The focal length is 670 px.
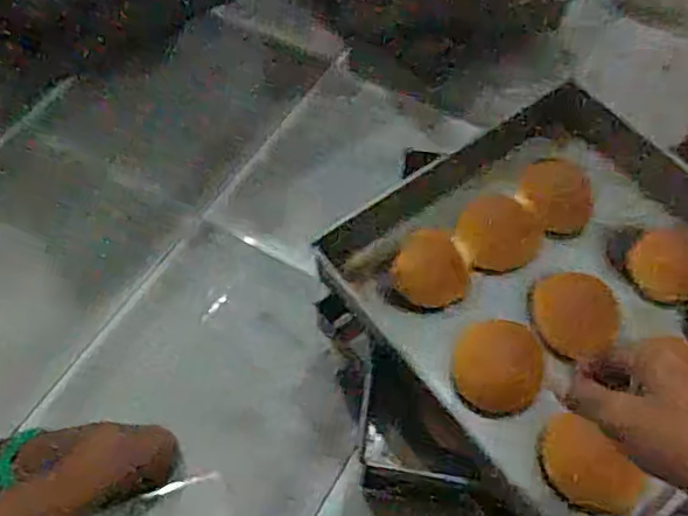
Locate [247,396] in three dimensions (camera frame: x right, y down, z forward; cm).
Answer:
(-15.9, 22.9, 111.5)

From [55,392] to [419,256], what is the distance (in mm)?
577

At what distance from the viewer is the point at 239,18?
1.12m

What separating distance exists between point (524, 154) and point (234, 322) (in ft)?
1.79

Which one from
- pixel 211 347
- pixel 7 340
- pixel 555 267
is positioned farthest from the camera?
pixel 211 347

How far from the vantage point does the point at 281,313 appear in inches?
44.72

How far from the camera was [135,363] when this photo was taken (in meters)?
1.05

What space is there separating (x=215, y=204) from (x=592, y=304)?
2.075ft

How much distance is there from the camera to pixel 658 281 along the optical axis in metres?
0.78

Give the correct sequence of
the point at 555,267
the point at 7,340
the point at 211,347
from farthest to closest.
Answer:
the point at 211,347 → the point at 7,340 → the point at 555,267

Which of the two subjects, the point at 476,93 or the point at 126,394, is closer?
the point at 126,394

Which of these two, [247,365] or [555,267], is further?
[247,365]

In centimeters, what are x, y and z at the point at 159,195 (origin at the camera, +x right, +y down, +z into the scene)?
(-30.3, -10.2, 110.6)

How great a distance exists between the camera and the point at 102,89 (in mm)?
1011

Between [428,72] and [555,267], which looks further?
[428,72]

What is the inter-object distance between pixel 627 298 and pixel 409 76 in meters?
0.58

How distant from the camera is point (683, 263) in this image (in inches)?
30.48

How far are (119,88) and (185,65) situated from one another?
0.372 feet

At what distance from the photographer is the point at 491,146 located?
842 mm

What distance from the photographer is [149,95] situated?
1.06 m

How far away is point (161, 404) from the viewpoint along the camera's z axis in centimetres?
107.8

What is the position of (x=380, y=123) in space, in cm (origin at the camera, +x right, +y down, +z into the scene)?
(6.5, -23.8, 119.1)

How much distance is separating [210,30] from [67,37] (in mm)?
236
